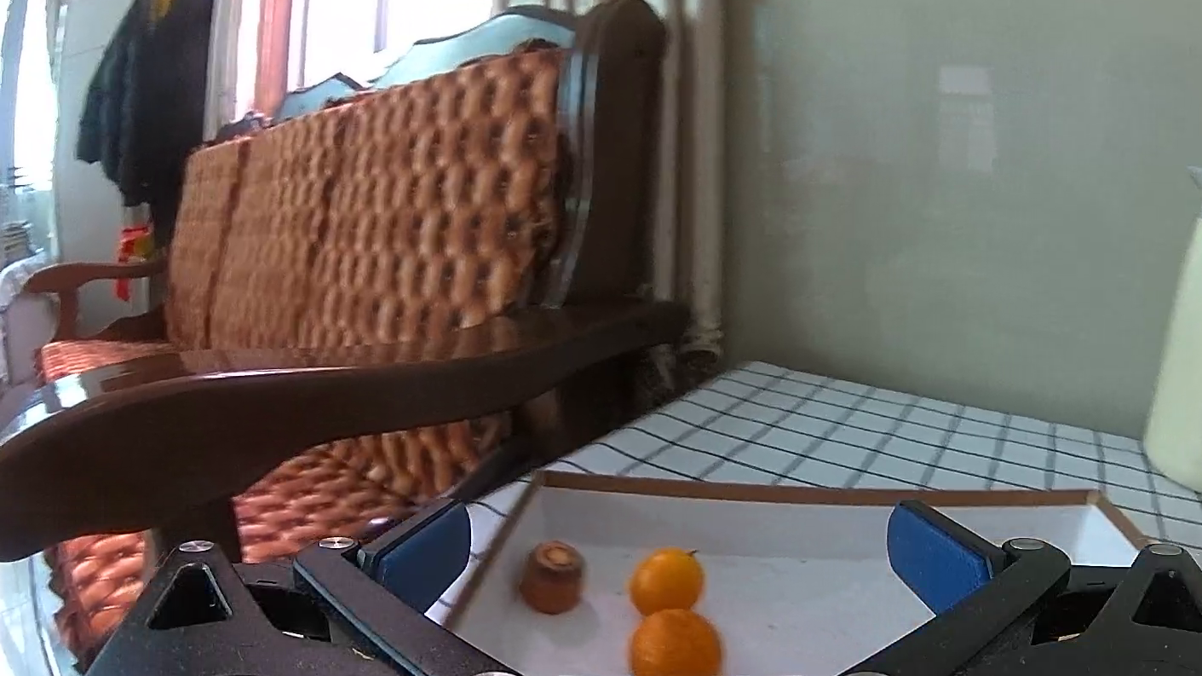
A grasp on the small brown fruit requires a jaw opening of about 3 cm.
Comparing the tray and the wooden sofa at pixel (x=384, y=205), the smaller distance from the camera belongs to the tray.
The distance between the camera and the small brown fruit comes out to 28 cm.
